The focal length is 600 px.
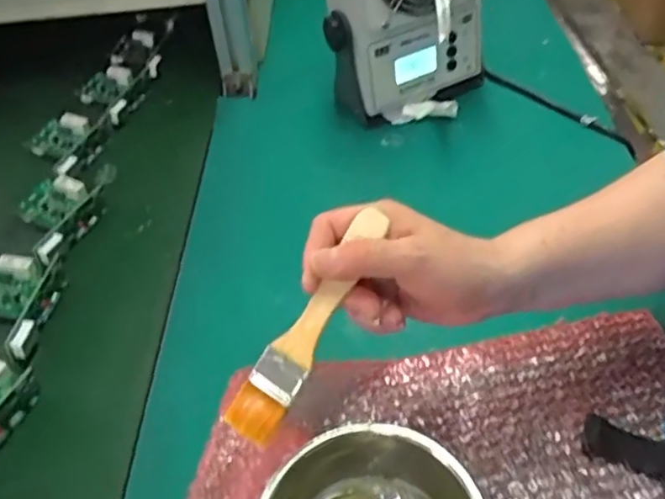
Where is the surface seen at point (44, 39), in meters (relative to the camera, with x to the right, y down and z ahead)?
(-0.388, -0.284, 0.809)

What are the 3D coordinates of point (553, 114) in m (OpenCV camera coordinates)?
(0.248, -0.150, 0.665)

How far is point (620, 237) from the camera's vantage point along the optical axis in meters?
0.361

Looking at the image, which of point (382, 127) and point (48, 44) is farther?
point (48, 44)

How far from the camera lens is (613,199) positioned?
37.8 centimetres

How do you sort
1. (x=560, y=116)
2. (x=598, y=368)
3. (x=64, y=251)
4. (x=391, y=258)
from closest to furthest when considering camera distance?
(x=391, y=258)
(x=598, y=368)
(x=64, y=251)
(x=560, y=116)

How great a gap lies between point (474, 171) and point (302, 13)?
1.263ft

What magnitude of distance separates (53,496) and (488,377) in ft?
1.076

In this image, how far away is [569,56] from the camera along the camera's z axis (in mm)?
699

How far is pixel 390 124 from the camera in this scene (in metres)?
0.673

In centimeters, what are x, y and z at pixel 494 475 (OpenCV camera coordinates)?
(10.8, 15.0, 39.7)

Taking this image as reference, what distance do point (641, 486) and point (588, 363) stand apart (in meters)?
0.093

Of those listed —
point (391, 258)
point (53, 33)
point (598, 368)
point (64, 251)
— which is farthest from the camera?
point (53, 33)

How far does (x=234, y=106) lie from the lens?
703 mm

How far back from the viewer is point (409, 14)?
597 millimetres

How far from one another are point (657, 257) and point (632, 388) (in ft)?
0.382

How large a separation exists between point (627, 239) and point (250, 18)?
55.3 cm

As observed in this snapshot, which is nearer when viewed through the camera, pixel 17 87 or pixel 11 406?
pixel 11 406

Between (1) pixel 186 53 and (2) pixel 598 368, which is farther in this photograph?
(1) pixel 186 53

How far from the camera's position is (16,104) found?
0.829 meters

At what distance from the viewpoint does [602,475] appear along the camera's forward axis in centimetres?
39.0

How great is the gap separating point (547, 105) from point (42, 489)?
0.595 meters

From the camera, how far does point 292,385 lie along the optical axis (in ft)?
1.082
